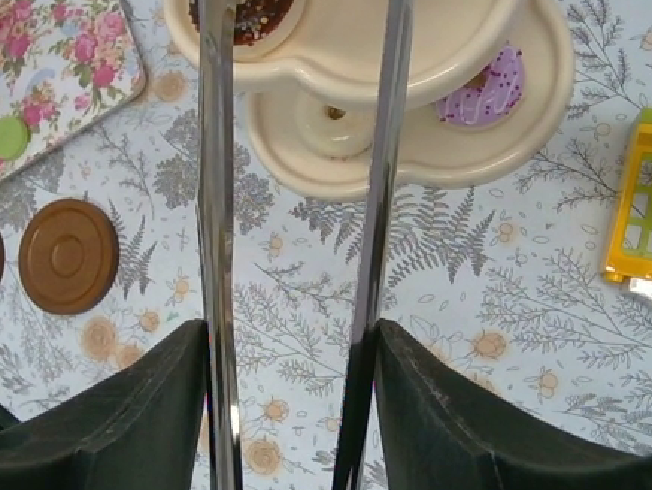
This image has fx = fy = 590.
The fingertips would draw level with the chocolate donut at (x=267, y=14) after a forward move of 8.9 inches.
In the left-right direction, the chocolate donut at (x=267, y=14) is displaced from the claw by 0.6 inches left.
